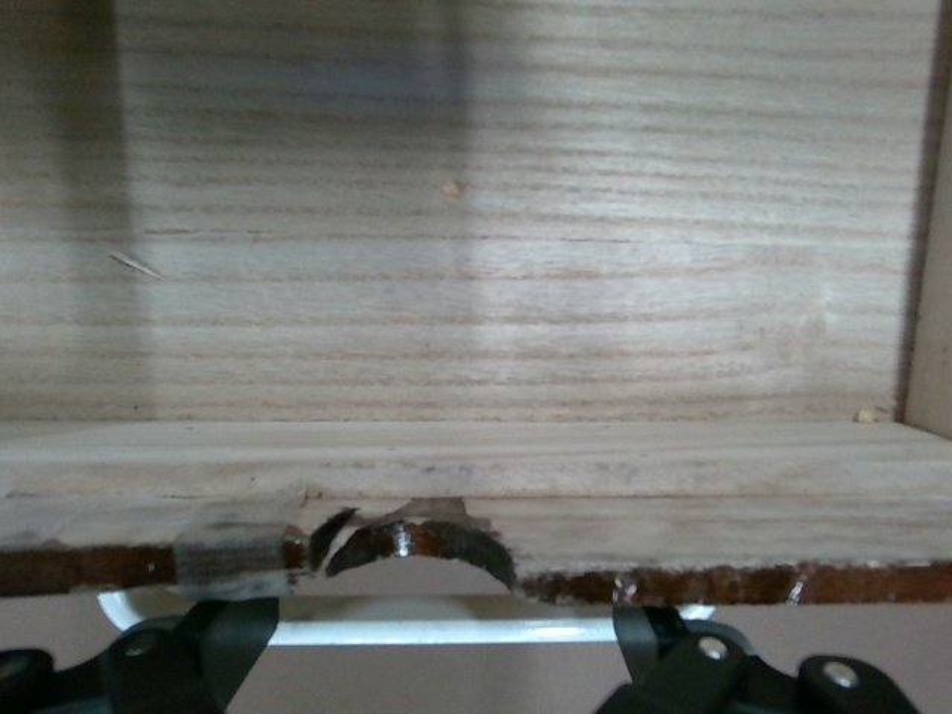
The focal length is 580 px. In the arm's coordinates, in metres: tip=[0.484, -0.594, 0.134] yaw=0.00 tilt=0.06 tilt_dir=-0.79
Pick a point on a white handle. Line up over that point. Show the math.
White handle: pixel (446, 629)
Spot straight below the gripper: (446, 536)
Gap right in the image ≈ -0.001 m
Gap up in the image ≈ -0.036 m
Image right, in the arm's axes = (cos(yaw), sin(yaw)) = (cos(0.00), sin(0.00)) = (1.000, 0.000)
Image up, in the arm's axes = (-sin(yaw), cos(yaw)) = (0.000, 1.000)
Move = gap right · image right + gap up · image up = -0.001 · (1.000, 0.000) + (-0.036) · (0.000, 1.000) = (-0.001, -0.036) m
Target = tip + move = (0.484, -0.594) + (-0.001, -0.036) = (0.483, -0.630) m
Length of the move = √((-0.001)² + (-0.036)²) = 0.036 m
Lined up before the move (within 0.02 m)? 0.036 ≥ 0.02, so no
